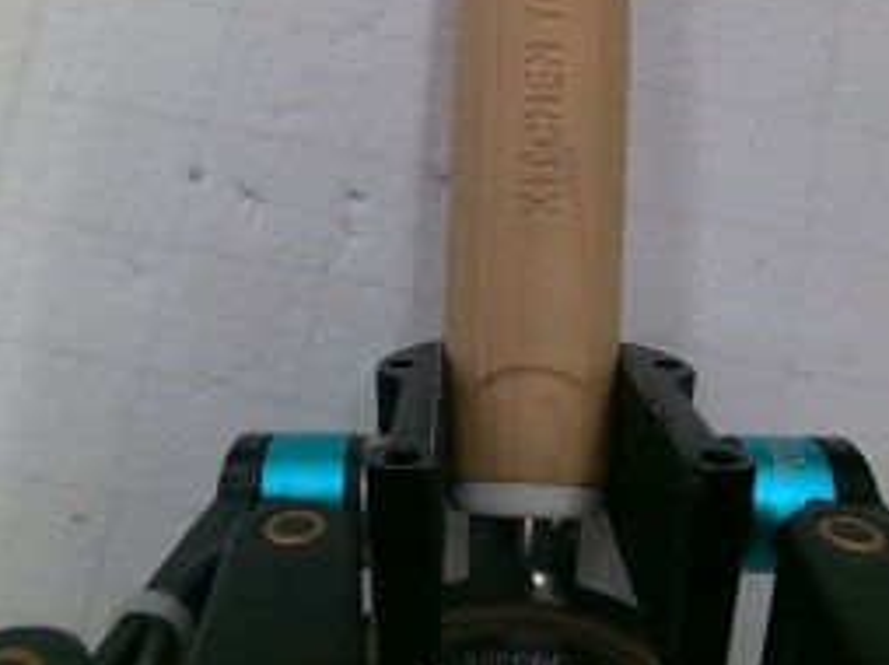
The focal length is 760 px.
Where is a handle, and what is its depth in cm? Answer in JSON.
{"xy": [537, 197], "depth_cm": 8.6}
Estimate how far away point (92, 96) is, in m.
0.120
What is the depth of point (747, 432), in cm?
11.4
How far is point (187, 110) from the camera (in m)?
0.119
